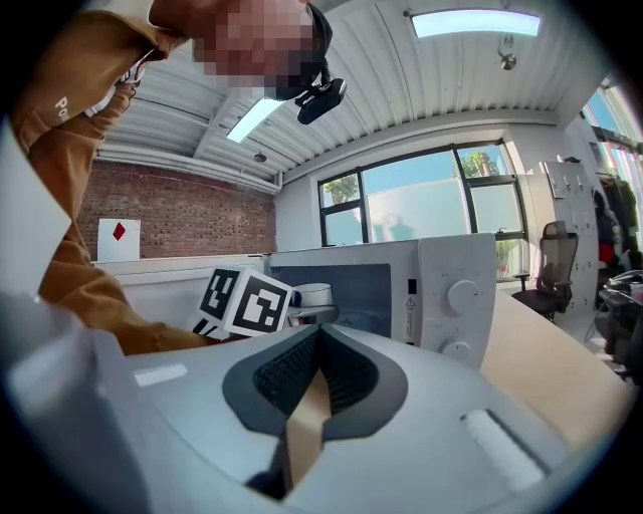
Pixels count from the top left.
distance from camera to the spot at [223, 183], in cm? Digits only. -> 246.5
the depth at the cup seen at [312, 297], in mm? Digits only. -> 248
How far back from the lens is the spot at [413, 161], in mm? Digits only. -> 2021
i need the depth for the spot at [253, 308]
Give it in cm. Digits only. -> 14.1
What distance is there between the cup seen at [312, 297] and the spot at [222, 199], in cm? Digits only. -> 311.4
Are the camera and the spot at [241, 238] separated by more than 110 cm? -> yes
